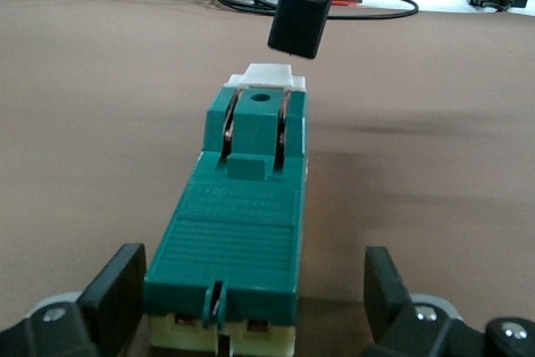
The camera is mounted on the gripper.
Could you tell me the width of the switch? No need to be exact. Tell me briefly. Best guess: 44 mm.
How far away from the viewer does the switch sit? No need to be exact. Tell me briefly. The camera is 144 mm from the switch.
